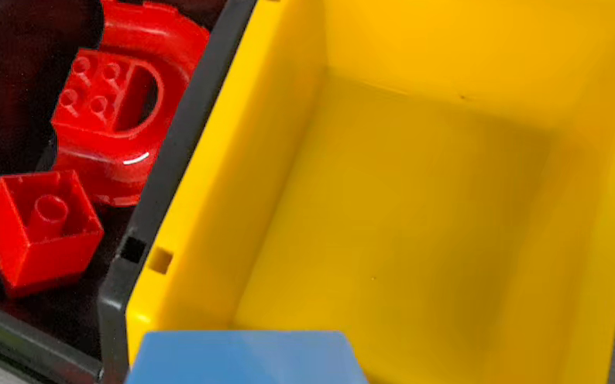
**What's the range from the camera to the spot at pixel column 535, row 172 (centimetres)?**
About 22.6 centimetres.

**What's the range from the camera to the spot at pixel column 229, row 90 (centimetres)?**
About 16.2 centimetres.

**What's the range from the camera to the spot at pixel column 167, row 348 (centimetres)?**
About 7.5 centimetres.

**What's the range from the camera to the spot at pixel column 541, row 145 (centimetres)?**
About 23.0 centimetres.

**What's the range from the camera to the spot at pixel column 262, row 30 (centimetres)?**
About 16.9 centimetres.

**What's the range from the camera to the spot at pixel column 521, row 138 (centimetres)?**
About 23.2 centimetres.

